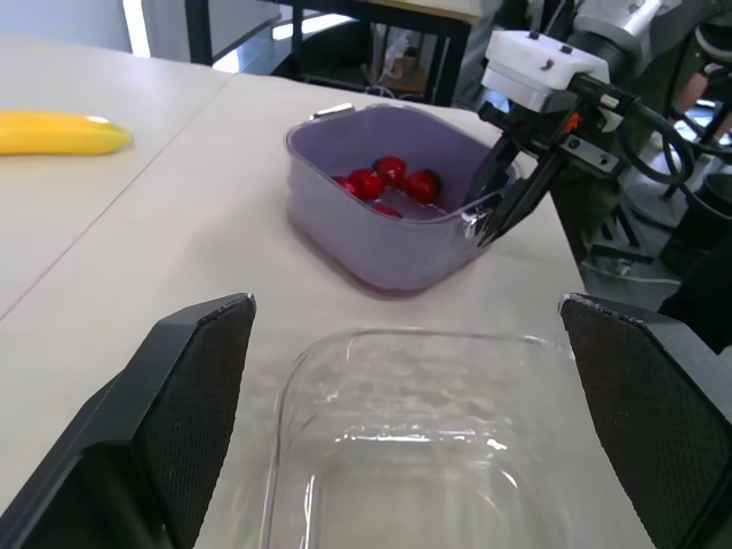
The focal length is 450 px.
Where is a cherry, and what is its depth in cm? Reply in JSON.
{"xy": [423, 185], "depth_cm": 38.5}
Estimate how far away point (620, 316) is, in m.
0.08
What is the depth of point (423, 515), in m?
0.21
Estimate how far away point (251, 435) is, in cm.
22.4
